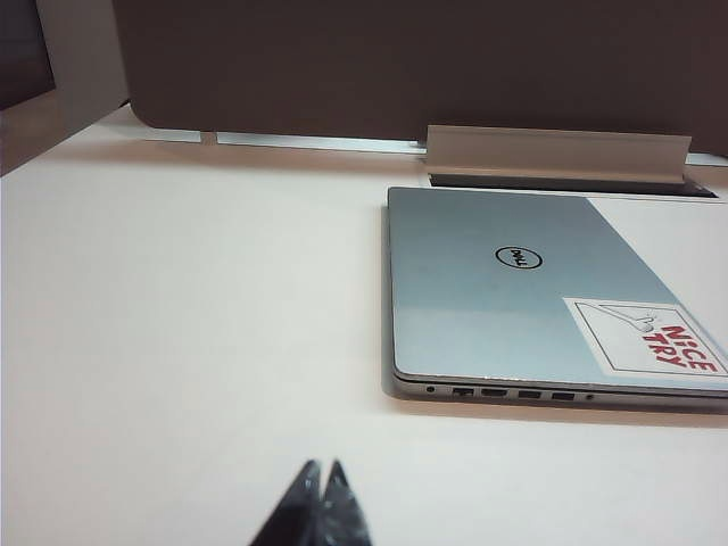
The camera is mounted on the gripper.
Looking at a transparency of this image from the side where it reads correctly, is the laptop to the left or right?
Right
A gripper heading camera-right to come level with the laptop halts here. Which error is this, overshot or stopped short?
Stopped short
